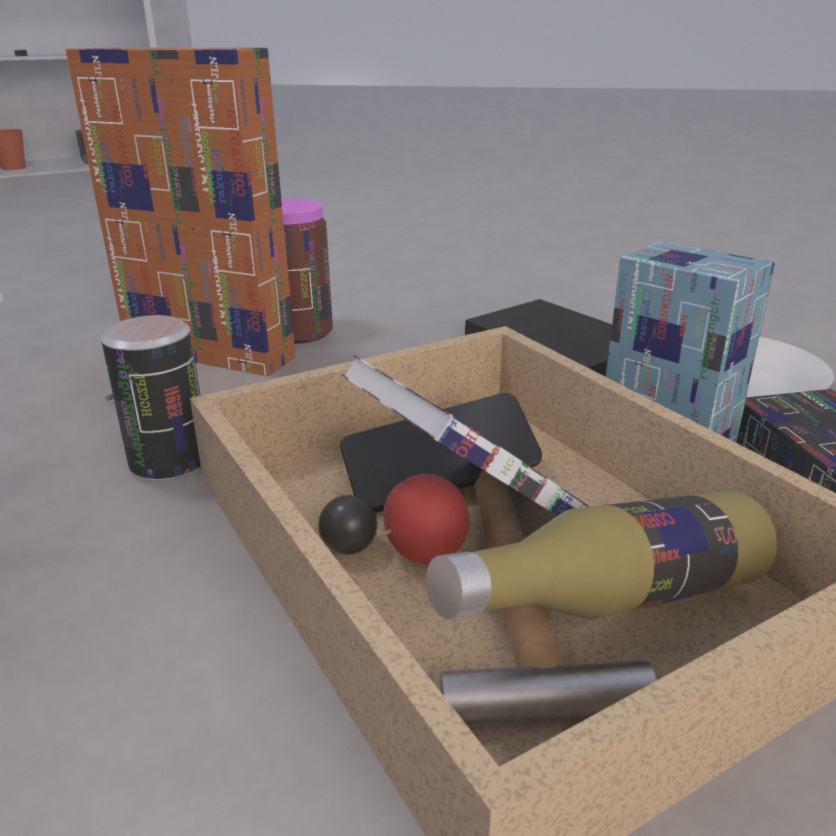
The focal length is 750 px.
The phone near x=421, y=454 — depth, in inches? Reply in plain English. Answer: The image puts the phone near x=421, y=454 at a depth of 23.0 inches.
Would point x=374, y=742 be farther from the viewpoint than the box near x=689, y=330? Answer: no
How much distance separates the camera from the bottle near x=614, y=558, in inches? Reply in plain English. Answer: The distance between the lens and the bottle near x=614, y=558 is 15.2 inches.
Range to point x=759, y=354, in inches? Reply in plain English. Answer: The distance between the lens and point x=759, y=354 is 31.9 inches.
